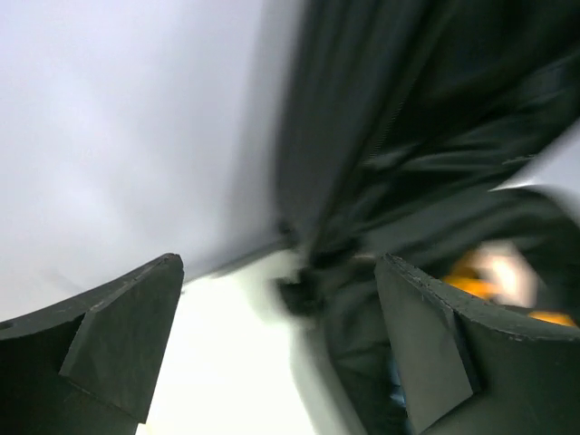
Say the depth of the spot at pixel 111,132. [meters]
0.240 meters.
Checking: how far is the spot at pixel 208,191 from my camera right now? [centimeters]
35.6 centimeters.
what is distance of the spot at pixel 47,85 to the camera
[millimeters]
193 millimeters.
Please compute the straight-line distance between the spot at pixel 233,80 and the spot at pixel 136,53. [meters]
0.071 meters.
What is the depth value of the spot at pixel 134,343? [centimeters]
10.7 centimeters.
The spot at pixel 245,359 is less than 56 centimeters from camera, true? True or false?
True.
